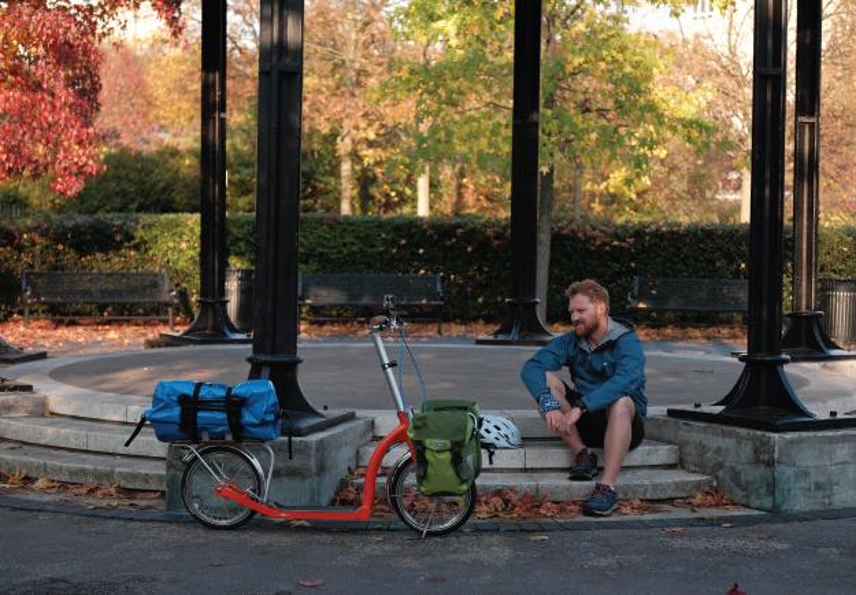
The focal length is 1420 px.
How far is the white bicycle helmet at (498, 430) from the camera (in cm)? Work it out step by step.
Edges: (479, 432), (520, 432)
Real span: about 25.4 cm
Apparent span = 520 - 479 = 41 px
Distance from the camera = focal length * real span / apparent span = 1420 * 25.4 / 41 = 879.7 cm
